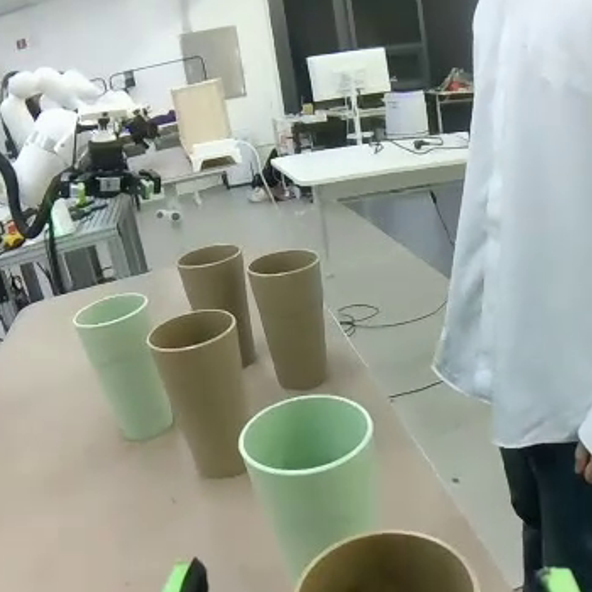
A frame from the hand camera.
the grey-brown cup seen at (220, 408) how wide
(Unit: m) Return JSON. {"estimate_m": 0.071}
